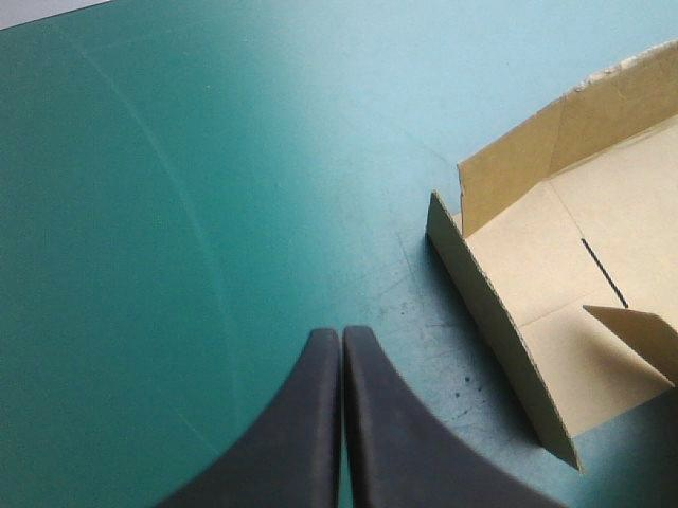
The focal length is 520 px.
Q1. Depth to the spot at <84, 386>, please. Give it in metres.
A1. Looks like 0.392m.

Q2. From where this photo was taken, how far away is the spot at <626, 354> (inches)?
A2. Depth: 14.8in.

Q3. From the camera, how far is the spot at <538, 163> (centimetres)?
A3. The spot at <538, 163> sits about 38.3cm away.

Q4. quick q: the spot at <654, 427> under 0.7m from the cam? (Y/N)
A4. Y

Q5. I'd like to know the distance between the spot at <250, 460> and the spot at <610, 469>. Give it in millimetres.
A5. 374mm

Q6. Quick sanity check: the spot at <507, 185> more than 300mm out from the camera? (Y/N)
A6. Y

